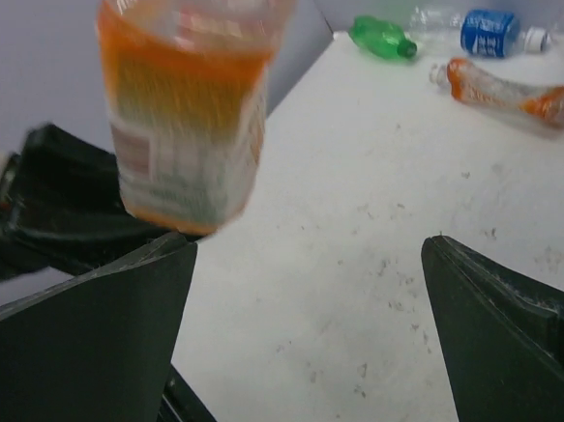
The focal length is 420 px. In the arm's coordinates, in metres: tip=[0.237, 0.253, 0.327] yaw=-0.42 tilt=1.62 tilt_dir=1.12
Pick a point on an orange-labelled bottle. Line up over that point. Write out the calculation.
Orange-labelled bottle: at (193, 12)
Going straight down, the gripper lands: below the picture
Error right in the picture: about -0.012 m
Error up in the picture: about 0.063 m
Picture right, in the arm's axes = (cos(yaw), sin(yaw)) = (cos(-0.42), sin(-0.42)) = (0.913, -0.408)
Picture up, in the arm's axes = (-sin(yaw), cos(yaw)) = (0.408, 0.913)
Move = error right * picture right + error up * picture up = -0.012 * (0.913, -0.408) + 0.063 * (0.408, 0.913) = (0.015, 0.062) m
Target = tip + move = (0.237, 0.253) + (0.015, 0.062) = (0.252, 0.315) m
Distance to move = sqrt(0.015^2 + 0.062^2) = 0.064 m
Lined up before the move (within 0.02 m)? 0.064 >= 0.02, so no
